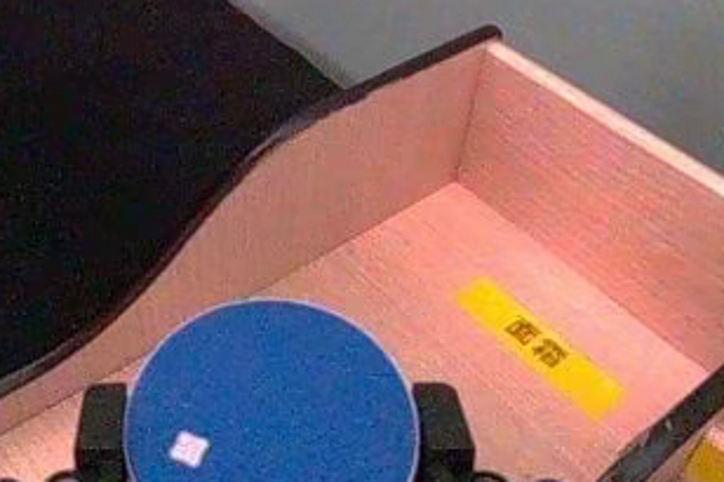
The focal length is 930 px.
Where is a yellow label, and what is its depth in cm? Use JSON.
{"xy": [485, 302], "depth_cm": 26.2}
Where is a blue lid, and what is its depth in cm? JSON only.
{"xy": [271, 433], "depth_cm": 14.8}
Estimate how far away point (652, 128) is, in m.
0.337
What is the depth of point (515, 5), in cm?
36.8
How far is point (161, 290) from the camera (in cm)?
23.6
